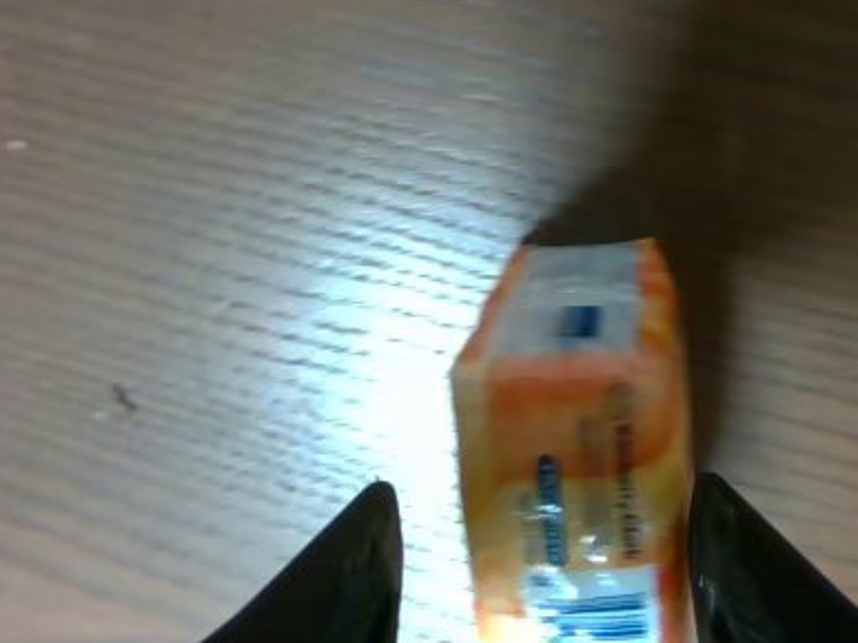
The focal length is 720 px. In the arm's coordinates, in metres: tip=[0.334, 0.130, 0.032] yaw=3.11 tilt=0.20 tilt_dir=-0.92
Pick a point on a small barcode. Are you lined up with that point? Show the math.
Small barcode: at (595, 626)
Spot straight below the gripper: (530, 542)
Gap right in the image ≈ 0.009 m
Gap up in the image ≈ -0.002 m
Image right, in the arm's axes = (cos(yaw), sin(yaw)) = (cos(3.11), sin(3.11)) = (-1.000, 0.032)
Image up, in the arm's axes = (-sin(yaw), cos(yaw)) = (-0.032, -1.000)
Move = gap right * image right + gap up * image up = 0.009 * (-1.000, 0.032) + (-0.002) * (-0.032, -1.000) = (-0.009, 0.002) m
Target = tip + move = (0.334, 0.130) + (-0.009, 0.002) = (0.325, 0.132) m
Length of the move = sqrt((-0.009)^2 + 0.002^2) = 0.009 m
Lined up (within 0.02 m)? 0.009 < 0.02, so yes
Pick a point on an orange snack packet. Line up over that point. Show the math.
Orange snack packet: at (570, 371)
Spot straight below the gripper: (530, 542)
Gap right in the image ≈ 0.005 m
Gap up in the image ≈ 0.027 m
Image right, in the arm's axes = (cos(yaw), sin(yaw)) = (cos(3.11), sin(3.11)) = (-1.000, 0.032)
Image up, in the arm's axes = (-sin(yaw), cos(yaw)) = (-0.032, -1.000)
Move = gap right * image right + gap up * image up = 0.005 * (-1.000, 0.032) + 0.027 * (-0.032, -1.000) = (-0.006, -0.027) m
Target = tip + move = (0.334, 0.130) + (-0.006, -0.027) = (0.328, 0.103) m
Length of the move = sqrt((-0.006)^2 + (-0.027)^2) = 0.028 m
Lined up already (within 0.02 m)? 0.028 >= 0.02, so no
